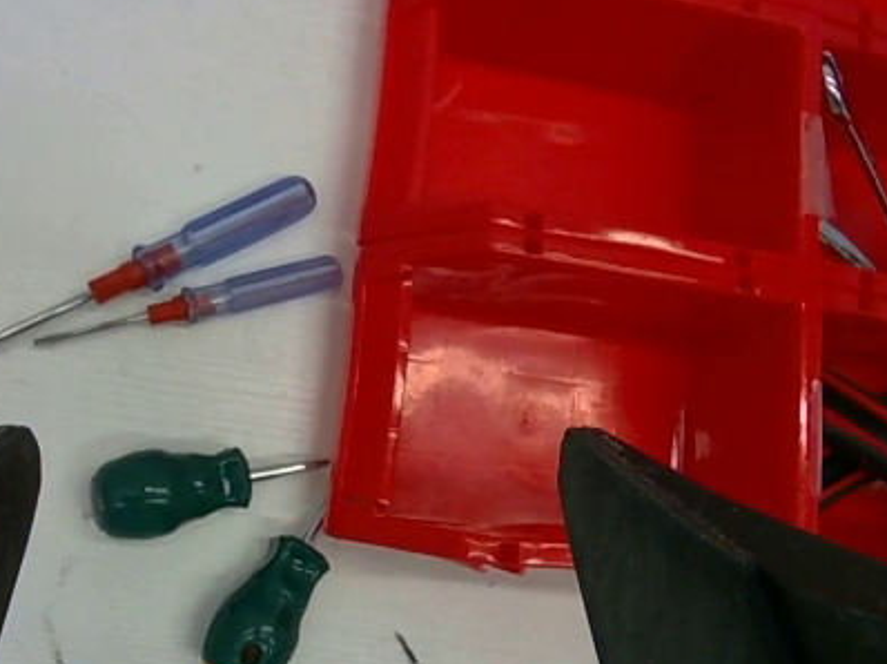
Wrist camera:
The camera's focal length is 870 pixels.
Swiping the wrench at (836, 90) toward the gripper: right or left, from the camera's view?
Left.
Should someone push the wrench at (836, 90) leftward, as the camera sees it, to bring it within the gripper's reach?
Yes.
